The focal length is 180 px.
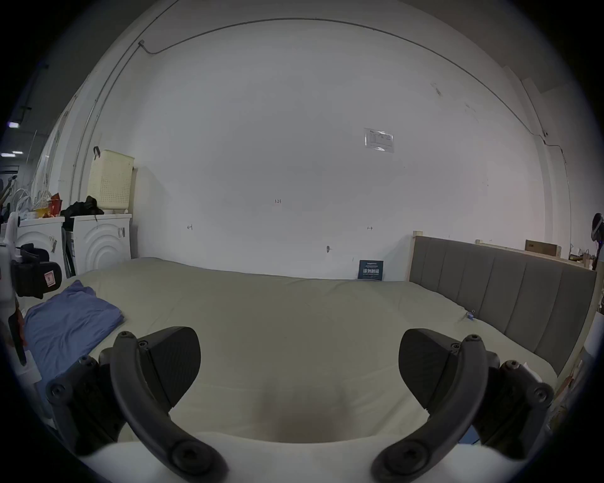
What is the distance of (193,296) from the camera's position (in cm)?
64.6

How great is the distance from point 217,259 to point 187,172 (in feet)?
2.287

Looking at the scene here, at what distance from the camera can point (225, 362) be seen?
333 millimetres

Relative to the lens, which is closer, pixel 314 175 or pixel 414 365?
pixel 414 365

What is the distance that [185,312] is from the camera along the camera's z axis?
0.507m

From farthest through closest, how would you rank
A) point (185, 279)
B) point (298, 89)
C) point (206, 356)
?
point (298, 89), point (185, 279), point (206, 356)

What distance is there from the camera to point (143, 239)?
1141 mm

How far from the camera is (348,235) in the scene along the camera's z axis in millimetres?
1134

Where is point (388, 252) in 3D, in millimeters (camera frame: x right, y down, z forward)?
(600, 77, 1144)

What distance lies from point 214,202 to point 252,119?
2.164ft

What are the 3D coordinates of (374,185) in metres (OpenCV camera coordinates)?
(0.488, -0.377, 1.099)

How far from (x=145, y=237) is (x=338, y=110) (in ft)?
6.031

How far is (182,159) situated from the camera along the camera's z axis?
1079 mm

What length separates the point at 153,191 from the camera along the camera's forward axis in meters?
1.102

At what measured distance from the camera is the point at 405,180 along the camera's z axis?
1.091m

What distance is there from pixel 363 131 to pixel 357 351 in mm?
1285

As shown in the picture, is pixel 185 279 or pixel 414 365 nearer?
pixel 414 365

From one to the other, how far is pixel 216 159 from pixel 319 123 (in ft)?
2.484

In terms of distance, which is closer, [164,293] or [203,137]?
[164,293]

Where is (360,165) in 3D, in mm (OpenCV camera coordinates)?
(387, -510, 1086)

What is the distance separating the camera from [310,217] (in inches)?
44.21

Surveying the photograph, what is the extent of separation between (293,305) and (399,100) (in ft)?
5.489

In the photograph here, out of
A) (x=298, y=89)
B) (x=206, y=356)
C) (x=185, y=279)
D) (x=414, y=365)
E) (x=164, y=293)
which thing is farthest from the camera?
(x=298, y=89)
